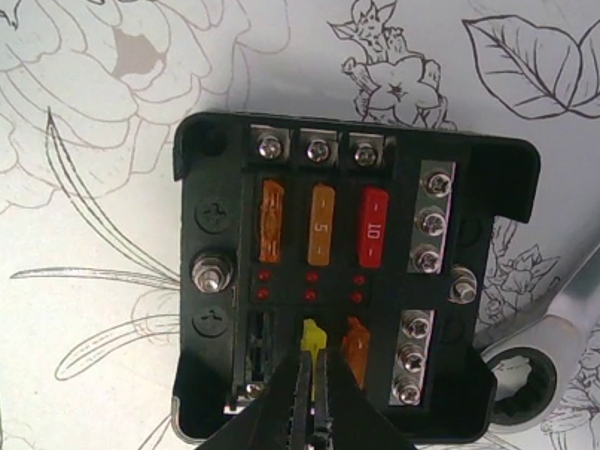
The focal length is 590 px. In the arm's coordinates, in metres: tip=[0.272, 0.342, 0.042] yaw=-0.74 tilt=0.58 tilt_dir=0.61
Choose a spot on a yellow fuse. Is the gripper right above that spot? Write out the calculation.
Yellow fuse: at (322, 195)
Spot straight below the gripper: (284, 315)
Gap right in the picture: about 0.007 m
Gap up in the picture: about 0.041 m
Picture right, in the arm's axes = (cos(yaw), sin(yaw)) = (cos(-0.74), sin(-0.74)) = (0.738, -0.674)
Picture up, in the arm's axes = (-sin(yaw), cos(yaw)) = (0.674, 0.738)
Move = gap right * picture right + gap up * picture up = 0.007 * (0.738, -0.674) + 0.041 * (0.674, 0.738) = (0.033, 0.026) m
New position = tip + move = (0.272, 0.342) + (0.033, 0.026) = (0.305, 0.368) m
Distance to move = sqrt(0.033^2 + 0.026^2) = 0.042 m
Lined up (within 0.02 m)? 0.042 >= 0.02, so no
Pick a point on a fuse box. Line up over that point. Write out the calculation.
Fuse box: at (332, 233)
Spot straight below the gripper: (284, 315)
Gap right in the picture: about 0.010 m
Gap up in the picture: about 0.032 m
Picture right, in the arm's axes = (cos(yaw), sin(yaw)) = (cos(-0.74), sin(-0.74)) = (0.738, -0.674)
Picture up, in the arm's axes = (-sin(yaw), cos(yaw)) = (0.674, 0.738)
Move = gap right * picture right + gap up * picture up = 0.010 * (0.738, -0.674) + 0.032 * (0.674, 0.738) = (0.029, 0.017) m
New position = tip + move = (0.272, 0.342) + (0.029, 0.017) = (0.301, 0.359) m
Distance to move = sqrt(0.029^2 + 0.017^2) = 0.034 m
Lined up before the move (within 0.02 m)? 0.034 >= 0.02, so no
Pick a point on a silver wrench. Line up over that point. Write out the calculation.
Silver wrench: at (550, 341)
Spot straight below the gripper: (284, 315)
Gap right in the picture: about 0.082 m
Gap up in the picture: about -0.009 m
Picture right, in the arm's axes = (cos(yaw), sin(yaw)) = (cos(-0.74), sin(-0.74)) = (0.738, -0.674)
Picture up, in the arm's axes = (-sin(yaw), cos(yaw)) = (0.674, 0.738)
Move = gap right * picture right + gap up * picture up = 0.082 * (0.738, -0.674) + (-0.009) * (0.674, 0.738) = (0.054, -0.062) m
New position = tip + move = (0.272, 0.342) + (0.054, -0.062) = (0.326, 0.280) m
Distance to move = sqrt(0.054^2 + (-0.062)^2) = 0.082 m
Lined up before the move (within 0.02 m)? 0.082 >= 0.02, so no
